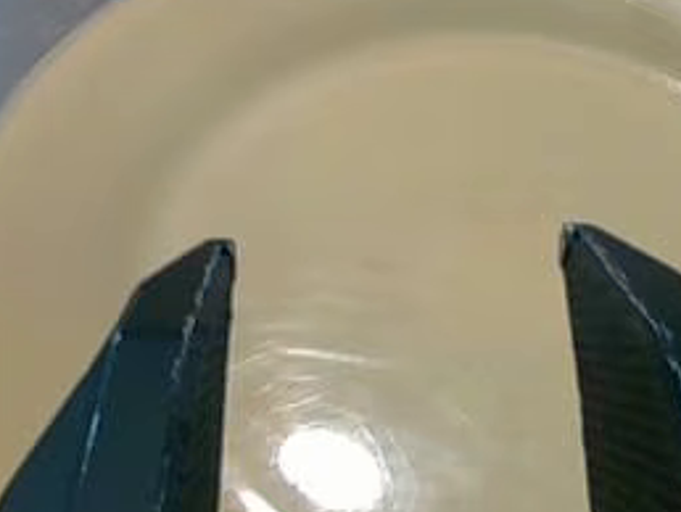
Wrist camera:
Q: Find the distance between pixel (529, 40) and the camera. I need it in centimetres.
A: Pixel (529, 40) sits about 23.8 cm away.
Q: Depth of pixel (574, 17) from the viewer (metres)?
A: About 0.238 m from the camera.
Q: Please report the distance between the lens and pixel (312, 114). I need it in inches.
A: Close to 9.0 in.
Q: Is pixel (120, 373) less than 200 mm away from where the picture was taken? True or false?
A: True.
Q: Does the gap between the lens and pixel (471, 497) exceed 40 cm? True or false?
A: False.
